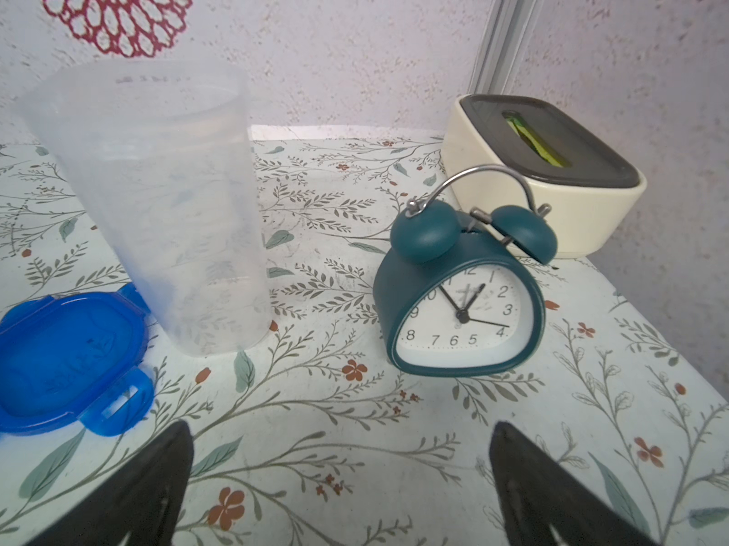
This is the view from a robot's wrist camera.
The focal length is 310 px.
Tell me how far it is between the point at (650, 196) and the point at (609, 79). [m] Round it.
0.12 meters

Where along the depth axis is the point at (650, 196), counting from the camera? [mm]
283 millimeters

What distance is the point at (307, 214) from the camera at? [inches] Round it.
12 inches

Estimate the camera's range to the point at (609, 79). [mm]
310 millimeters

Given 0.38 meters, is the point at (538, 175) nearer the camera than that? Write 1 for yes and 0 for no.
1

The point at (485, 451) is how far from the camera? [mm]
177 millimeters

